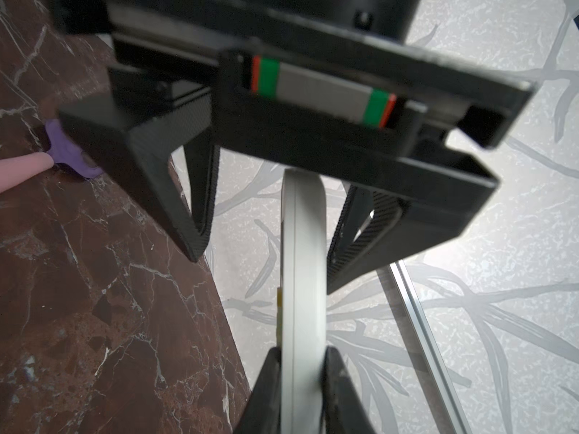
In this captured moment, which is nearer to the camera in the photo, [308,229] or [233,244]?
[308,229]

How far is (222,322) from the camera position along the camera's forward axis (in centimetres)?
51.5

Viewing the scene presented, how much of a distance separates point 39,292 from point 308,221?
28.6cm

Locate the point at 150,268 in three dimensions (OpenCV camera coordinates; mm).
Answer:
(-209, 72, 379)

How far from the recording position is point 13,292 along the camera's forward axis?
0.710 ft

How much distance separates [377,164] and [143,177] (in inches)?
2.58

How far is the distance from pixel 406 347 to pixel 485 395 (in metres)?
0.18

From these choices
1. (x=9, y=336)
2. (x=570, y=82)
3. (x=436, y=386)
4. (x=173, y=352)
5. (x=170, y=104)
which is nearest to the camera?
(x=170, y=104)

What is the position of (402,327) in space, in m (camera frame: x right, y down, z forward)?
(0.254, 0.231, 0.535)

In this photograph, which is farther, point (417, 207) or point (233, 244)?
point (233, 244)

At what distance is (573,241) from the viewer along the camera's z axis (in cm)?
49.8

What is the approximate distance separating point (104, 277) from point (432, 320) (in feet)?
1.97

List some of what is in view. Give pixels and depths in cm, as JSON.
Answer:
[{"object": "white remote", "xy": [302, 244], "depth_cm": 8.0}]

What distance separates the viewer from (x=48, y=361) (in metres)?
0.22

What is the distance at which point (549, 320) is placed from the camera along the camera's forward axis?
49.4cm

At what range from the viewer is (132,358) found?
294mm

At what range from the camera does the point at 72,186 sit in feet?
1.01

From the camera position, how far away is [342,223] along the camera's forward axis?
0.12 meters
